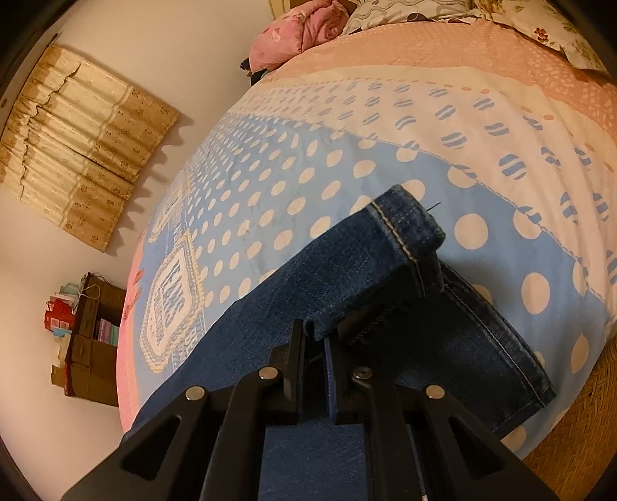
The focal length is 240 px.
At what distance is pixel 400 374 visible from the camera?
14.9 centimetres

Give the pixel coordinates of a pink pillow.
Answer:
(301, 30)

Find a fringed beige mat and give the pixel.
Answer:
(80, 142)

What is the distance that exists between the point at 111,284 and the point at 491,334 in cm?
277.8

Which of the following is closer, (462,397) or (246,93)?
(462,397)

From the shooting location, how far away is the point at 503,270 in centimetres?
12.8

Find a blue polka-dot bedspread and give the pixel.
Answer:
(308, 180)

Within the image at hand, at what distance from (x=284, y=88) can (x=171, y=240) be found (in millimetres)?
627

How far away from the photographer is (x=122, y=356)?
556 mm

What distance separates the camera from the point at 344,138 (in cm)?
30.3

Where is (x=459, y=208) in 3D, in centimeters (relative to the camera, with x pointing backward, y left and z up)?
(-16.6, -12.4, 4.7)

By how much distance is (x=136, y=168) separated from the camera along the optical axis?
1.441 metres

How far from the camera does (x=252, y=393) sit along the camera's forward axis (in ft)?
0.208

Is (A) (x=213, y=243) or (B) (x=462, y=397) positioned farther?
(A) (x=213, y=243)

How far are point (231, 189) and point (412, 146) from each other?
0.381 m

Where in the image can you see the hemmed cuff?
(408, 227)

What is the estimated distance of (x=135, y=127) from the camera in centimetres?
125.1

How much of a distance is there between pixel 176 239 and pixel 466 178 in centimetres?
68.0

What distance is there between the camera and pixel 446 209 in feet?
0.568

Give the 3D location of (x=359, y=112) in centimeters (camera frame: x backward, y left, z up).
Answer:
(-31.2, -7.7, 24.1)

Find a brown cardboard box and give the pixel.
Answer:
(92, 339)
